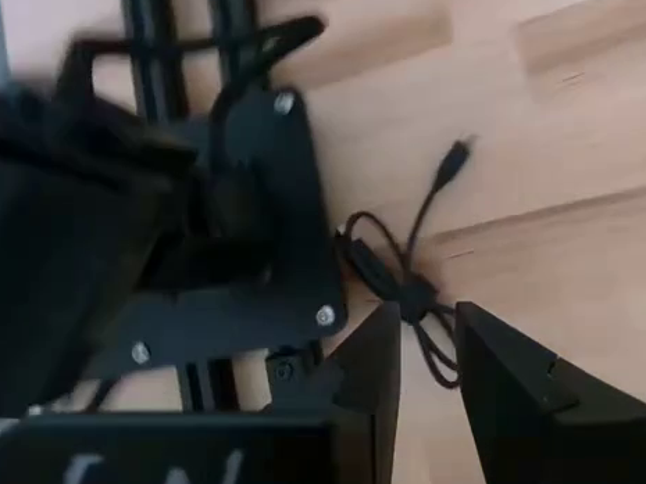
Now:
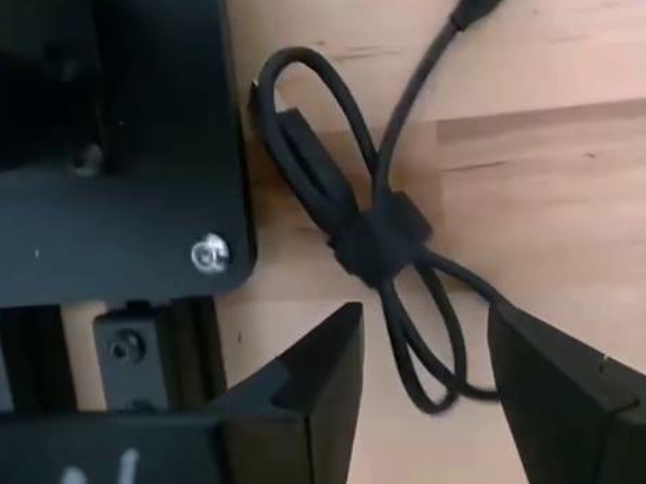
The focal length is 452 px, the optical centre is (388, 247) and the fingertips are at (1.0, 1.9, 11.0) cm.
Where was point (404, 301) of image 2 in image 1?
[428, 332]
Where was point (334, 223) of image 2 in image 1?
[387, 292]
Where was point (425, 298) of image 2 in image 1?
[441, 331]
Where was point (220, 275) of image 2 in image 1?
[329, 326]
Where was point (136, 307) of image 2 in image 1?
[285, 349]
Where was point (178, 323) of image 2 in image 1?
[305, 354]
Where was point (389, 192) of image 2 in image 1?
[413, 275]
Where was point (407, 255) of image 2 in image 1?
[425, 305]
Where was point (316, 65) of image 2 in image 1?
[370, 216]
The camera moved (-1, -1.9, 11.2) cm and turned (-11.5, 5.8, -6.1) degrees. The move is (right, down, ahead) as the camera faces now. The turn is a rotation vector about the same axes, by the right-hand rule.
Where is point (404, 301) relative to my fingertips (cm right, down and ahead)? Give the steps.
Match in image 1: (428, 332)
Lens distortion: small
With the camera's turn undone = (428, 332) rotated by (11.5, -5.8, 6.1) degrees = (377, 242)
Disparity in y = 242 - 301 = -59 px
Pixels from centre = 242 - 247 = -5 px
Depth = (focal length × move down - pixels from centre × move ahead) / disparity = (452 × (-1.9) - (-5) × 11.2) / (-59) = (-858.8 - (-56)) / (-59) = -802.8 / (-59) = 13.6 cm
Right of the camera = (x - centre x) × depth / focal length = (404 - 388) × 13.6 / 452 = 0.5 cm
Down from the camera = (y - centre y) × depth / focal length = (301 - 247) × 13.6 / 452 = 1.6 cm
From the fingertips = (right, down, depth) - fingertips = (0.5, 1.6, 13.6) - (1.0, 1.9, 11.0) = (-0.5, -0.3, 2.6) cm
Would the fingertips close on that exact spot? no
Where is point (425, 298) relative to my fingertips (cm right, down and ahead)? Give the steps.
Match in image 1: (441, 331)
Lens distortion: small
With the camera's turn undone = (441, 331) rotated by (11.5, -5.8, 6.1) degrees = (390, 242)
Disparity in y = 242 - 298 = -56 px
Pixels from centre = 242 - 247 = -5 px
Depth = (focal length × move down - pixels from centre × move ahead) / disparity = (452 × (-1.9) - (-5) × 11.2) / (-56) = (-858.8 - (-56)) / (-56) = -802.8 / (-56) = 14.3 cm
Right of the camera = (x - centre x) × depth / focal length = (425 - 388) × 14.3 / 452 = 1.2 cm
Down from the camera = (y - centre y) × depth / focal length = (298 - 247) × 14.3 / 452 = 1.6 cm
From the fingertips = (right, down, depth) - fingertips = (1.2, 1.6, 14.3) - (1.0, 1.9, 11.0) = (0.2, -0.3, 3.3) cm
Would the fingertips close on that exact spot? no
